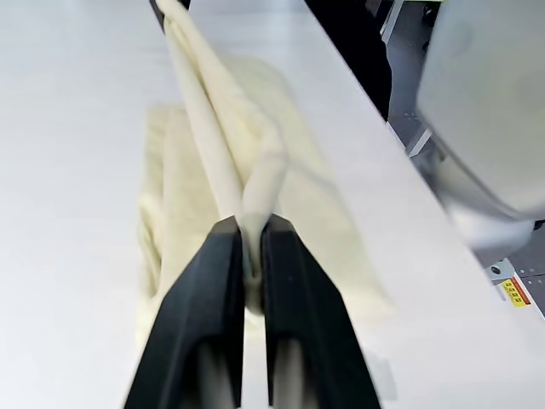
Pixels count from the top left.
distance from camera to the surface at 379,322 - 151 mm
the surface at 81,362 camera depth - 136 mm
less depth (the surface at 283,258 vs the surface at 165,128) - the surface at 283,258
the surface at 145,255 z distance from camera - 173 mm
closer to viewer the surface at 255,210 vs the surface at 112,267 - the surface at 255,210
